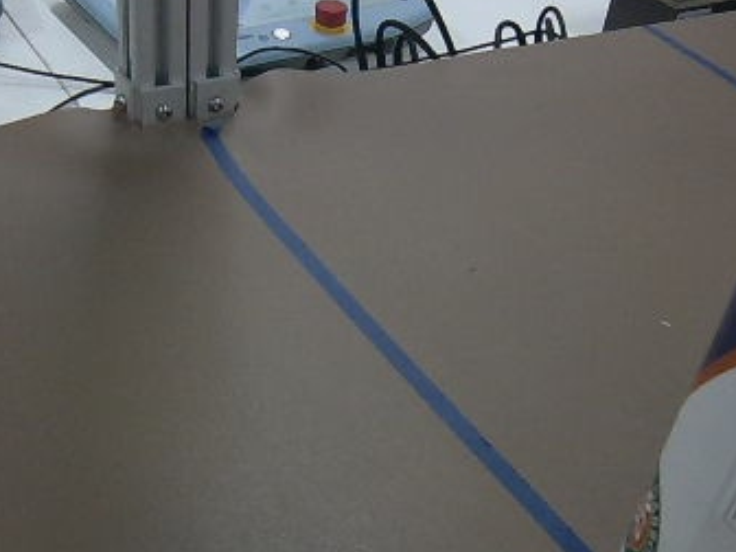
Operator: Which is the far one, pixel (266, 117) or pixel (261, 40)?
Robot: I'd go with pixel (261, 40).
Operator: Work out how far pixel (154, 550) is from pixel (266, 117). Report lengths in inches.
Robot: It comes to 12.8 inches.
Operator: What's nearer the camera in this picture, pixel (250, 259) or pixel (406, 141)?
Robot: Looks like pixel (250, 259).
Operator: is pixel (99, 69) more distant from the lens than pixel (605, 458)
Reply YES or NO.
Robot: YES
Operator: So how far away from us is pixel (154, 550) in this picture? Report lengths in inches.
Robot: Depth: 14.2 inches.
